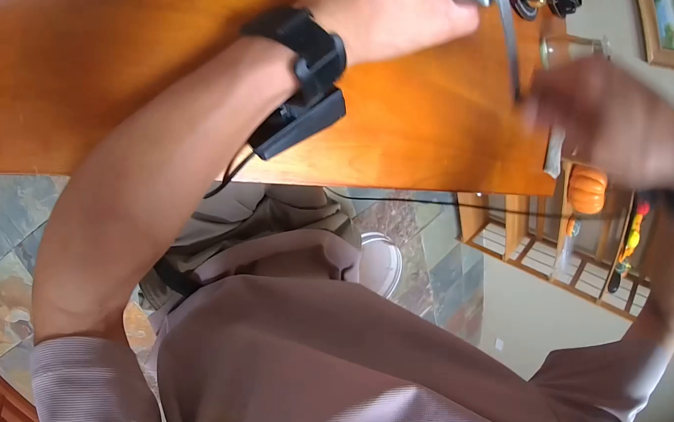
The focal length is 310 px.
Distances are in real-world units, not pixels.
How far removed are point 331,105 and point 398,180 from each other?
13.0cm

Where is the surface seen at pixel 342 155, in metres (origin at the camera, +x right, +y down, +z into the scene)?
(0.005, -0.047, 0.257)

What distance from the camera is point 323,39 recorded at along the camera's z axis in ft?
0.456

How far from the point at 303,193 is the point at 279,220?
6.4 centimetres

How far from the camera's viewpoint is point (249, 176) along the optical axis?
218mm

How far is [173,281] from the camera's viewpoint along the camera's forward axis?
12.62 inches

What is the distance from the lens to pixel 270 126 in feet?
0.600

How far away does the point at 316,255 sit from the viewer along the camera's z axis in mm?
417

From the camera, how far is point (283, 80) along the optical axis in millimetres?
148

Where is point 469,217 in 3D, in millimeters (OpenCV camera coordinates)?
(753, 44, 1614)

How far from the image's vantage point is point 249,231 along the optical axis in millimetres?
378

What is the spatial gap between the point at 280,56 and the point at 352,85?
11.7 centimetres

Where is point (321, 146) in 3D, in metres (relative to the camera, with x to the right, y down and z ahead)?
(-0.012, -0.052, 0.243)

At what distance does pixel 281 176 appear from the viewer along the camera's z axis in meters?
0.232

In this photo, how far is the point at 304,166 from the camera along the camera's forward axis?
24.0 centimetres

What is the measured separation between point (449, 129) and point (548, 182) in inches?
16.21

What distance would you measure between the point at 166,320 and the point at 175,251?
9.2cm
